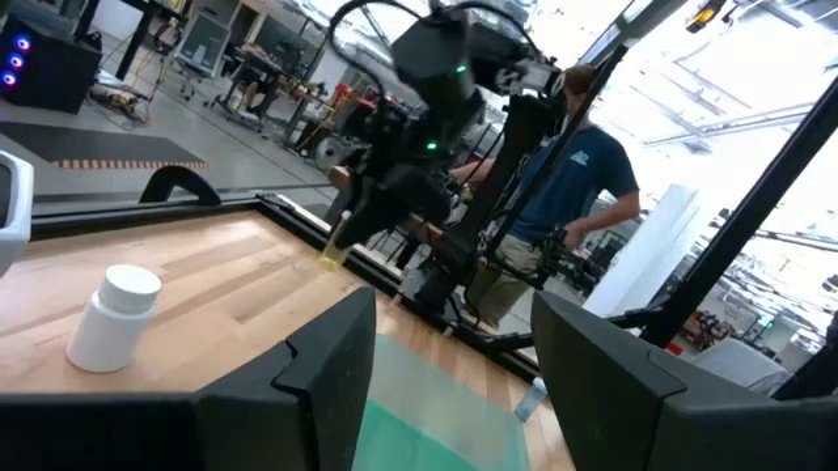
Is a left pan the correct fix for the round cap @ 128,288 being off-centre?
yes
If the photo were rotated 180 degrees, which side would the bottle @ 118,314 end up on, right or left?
right
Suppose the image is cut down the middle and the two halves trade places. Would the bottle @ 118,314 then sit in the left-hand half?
no
